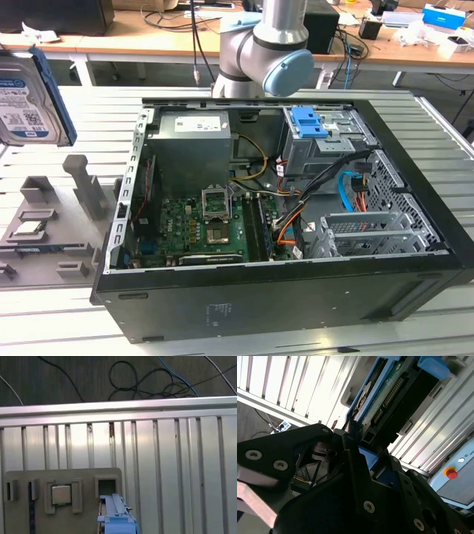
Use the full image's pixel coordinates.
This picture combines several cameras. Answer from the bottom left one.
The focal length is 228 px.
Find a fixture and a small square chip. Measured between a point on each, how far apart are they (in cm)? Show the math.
Fixture: pixel (24, 516), depth ≈ 39.9 cm
Small square chip: pixel (60, 495), depth ≈ 39.3 cm
Difference in the image plane ≈ 7.7 cm
Depth difference = 39.9 - 39.3 = 0.6 cm
Straight-line distance = √(difference in the image plane² + depth difference²) = √(7.7² + 0.6²) = 7.7 cm
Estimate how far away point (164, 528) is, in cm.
41.2
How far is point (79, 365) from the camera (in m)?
1.261
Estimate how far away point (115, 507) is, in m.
0.187
